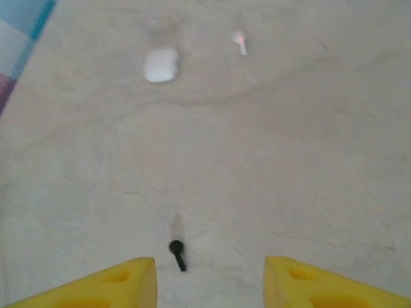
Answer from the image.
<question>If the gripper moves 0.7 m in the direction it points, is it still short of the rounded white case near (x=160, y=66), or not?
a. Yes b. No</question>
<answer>b</answer>
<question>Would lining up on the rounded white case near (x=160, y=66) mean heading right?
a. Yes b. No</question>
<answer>b</answer>
